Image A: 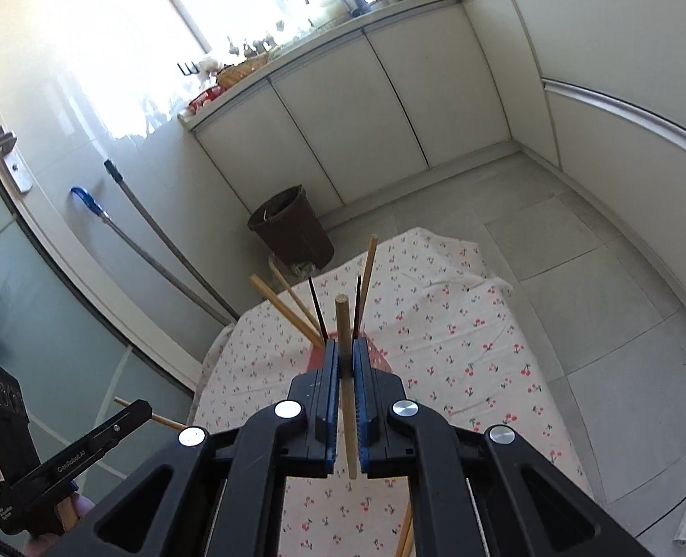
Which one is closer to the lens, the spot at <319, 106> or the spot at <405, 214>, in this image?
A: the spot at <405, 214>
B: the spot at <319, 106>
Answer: B: the spot at <319, 106>
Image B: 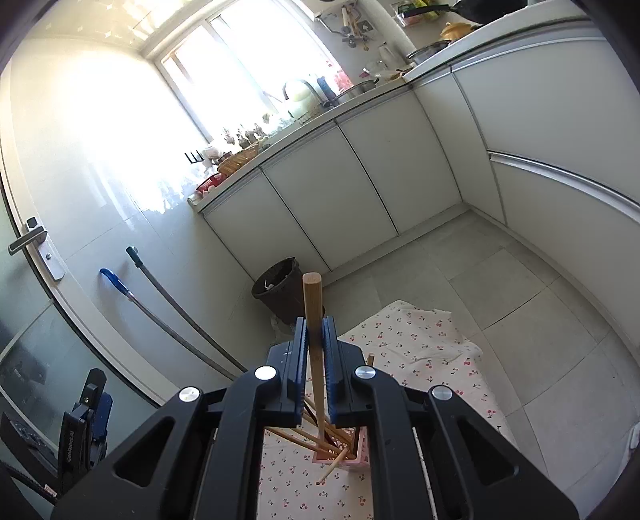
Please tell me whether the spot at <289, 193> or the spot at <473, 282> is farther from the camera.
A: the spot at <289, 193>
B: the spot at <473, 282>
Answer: A: the spot at <289, 193>
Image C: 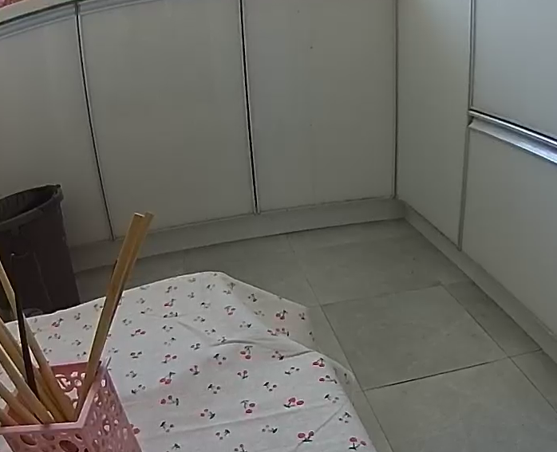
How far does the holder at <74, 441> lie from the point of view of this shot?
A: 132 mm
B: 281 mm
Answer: B: 281 mm
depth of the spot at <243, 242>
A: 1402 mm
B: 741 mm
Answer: A: 1402 mm
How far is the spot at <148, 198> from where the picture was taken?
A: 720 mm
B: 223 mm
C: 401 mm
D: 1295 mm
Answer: D: 1295 mm
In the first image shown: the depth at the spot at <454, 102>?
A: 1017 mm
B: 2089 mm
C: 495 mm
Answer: A: 1017 mm
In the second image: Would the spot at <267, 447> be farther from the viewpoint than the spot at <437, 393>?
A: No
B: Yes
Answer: B: Yes
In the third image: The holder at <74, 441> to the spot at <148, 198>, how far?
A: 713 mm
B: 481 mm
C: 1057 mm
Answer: C: 1057 mm
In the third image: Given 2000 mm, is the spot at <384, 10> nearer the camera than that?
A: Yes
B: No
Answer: A: Yes
